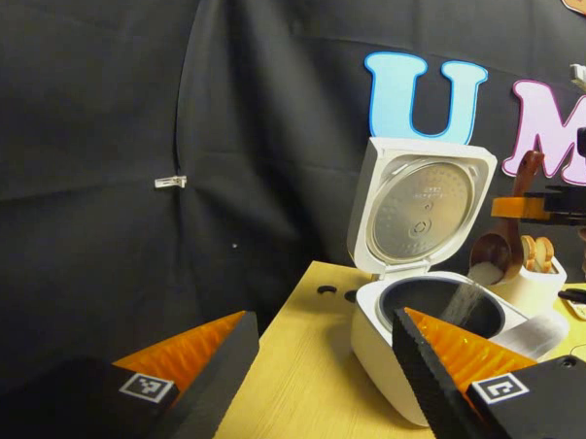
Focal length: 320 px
The distance between the lens and the cooker at (390, 366) is 14.2 inches.
Seen from the camera, of the point at (85, 192) and the point at (395, 82) the further one is the point at (395, 82).
The estimated depth of the point at (379, 153) from the camera is 14.8 inches.
Of the point at (331, 366) and the point at (467, 240), the camera is closer to the point at (331, 366).
As far as I can tell, the point at (297, 86) is 28.8 inches from the camera.
The Euclidean distance from the point at (85, 192) to the cooker at (390, 366) measures 26.1 inches.
The point at (327, 8) has a depth from the camera of 25.1 inches.
